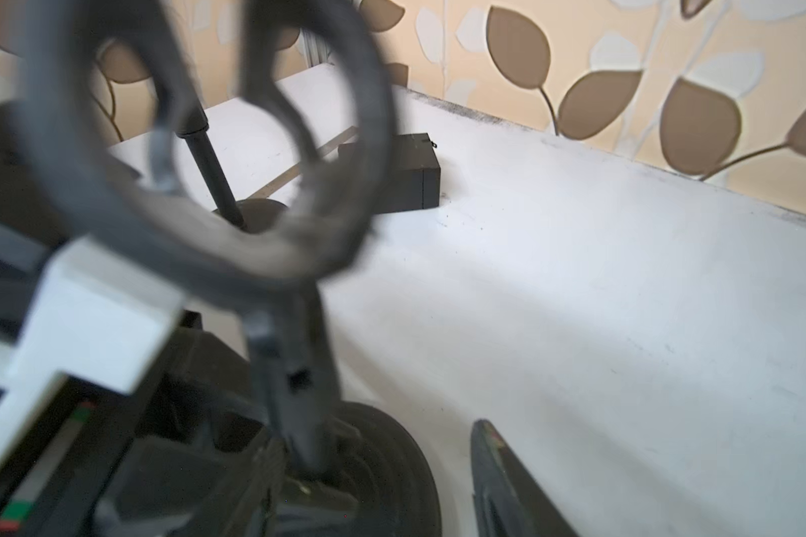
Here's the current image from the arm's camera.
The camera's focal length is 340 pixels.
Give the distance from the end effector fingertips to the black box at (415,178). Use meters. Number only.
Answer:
0.268
